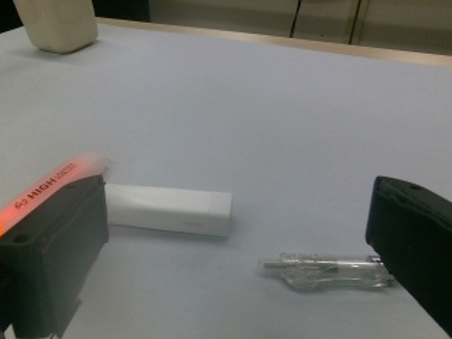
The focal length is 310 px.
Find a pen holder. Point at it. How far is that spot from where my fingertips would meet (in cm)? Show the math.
Where the fingertips would meet: at (232, 187), depth ≈ 11.2 cm
Pen holder: at (58, 20), depth ≈ 40.8 cm
Ahead = object depth - fingertip depth = 40.8 - 11.2 = 29.6 cm
Right of the fingertips ≈ -20.9 cm
Down from the fingertips ≈ -20.5 cm
Straight-line distance = √(ahead² + right² + down²) = √(29.6² + (-20.9)² + (-20.5)²) = 41.6 cm
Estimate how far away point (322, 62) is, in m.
0.365
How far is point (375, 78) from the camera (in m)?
0.325
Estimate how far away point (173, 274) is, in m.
0.161
